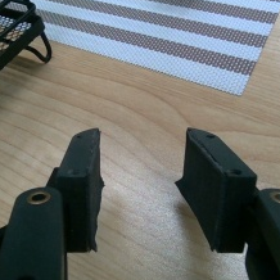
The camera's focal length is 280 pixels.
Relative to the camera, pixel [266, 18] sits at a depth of 6.8 inches.
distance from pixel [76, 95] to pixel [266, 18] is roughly 4.8 inches
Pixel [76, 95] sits 6.1 inches from the camera.
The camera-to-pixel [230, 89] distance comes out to 5.8 inches.
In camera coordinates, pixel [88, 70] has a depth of 6.5 inches.
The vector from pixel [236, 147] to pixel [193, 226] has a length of 1.7 inches.
